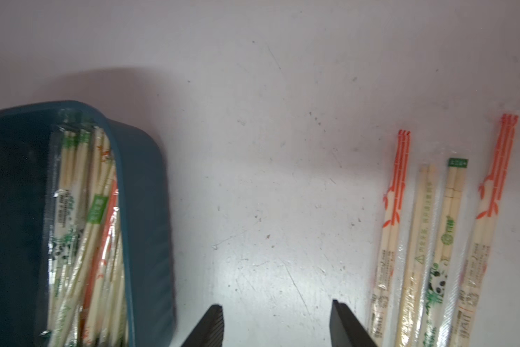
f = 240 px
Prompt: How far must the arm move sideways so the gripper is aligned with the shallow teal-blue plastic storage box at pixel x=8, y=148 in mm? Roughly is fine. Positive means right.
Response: -261

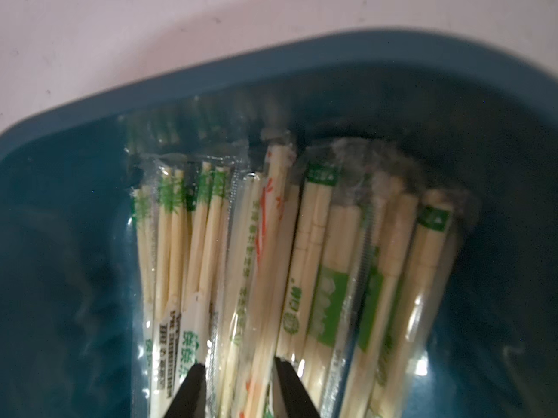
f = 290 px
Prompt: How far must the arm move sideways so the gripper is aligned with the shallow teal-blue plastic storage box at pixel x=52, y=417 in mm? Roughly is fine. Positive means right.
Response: -78

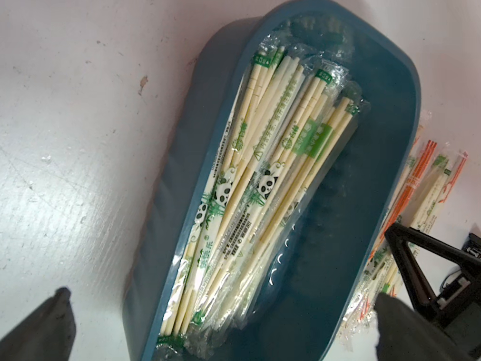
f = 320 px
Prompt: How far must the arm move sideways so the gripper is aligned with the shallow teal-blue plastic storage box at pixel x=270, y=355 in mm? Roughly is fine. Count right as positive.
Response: 41

